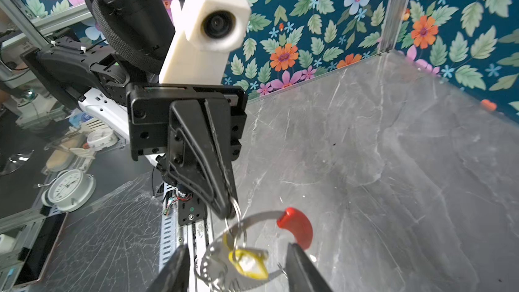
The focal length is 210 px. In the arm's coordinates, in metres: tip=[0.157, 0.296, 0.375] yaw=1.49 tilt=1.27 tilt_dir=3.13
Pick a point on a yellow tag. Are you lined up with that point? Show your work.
Yellow tag: pixel (250, 267)
Spot straight below the gripper: (247, 272)
Error right in the image ≈ 0.002 m
Error up in the image ≈ 0.003 m
Image right, in the arm's axes = (cos(yaw), sin(yaw)) = (cos(1.49), sin(1.49)) = (0.081, 0.997)
Image up, in the arm's axes = (-sin(yaw), cos(yaw)) = (-0.997, 0.081)
Move = error right × image right + error up × image up = 0.002 × (0.081, 0.997) + 0.003 × (-0.997, 0.081) = (-0.003, 0.002) m
Goal = tip + move = (0.157, 0.296) + (-0.003, 0.002) = (0.154, 0.298) m
Length of the move = √((-0.003)² + 0.002²) = 0.004 m
Lined up (within 0.02 m)? 0.004 < 0.02, so yes
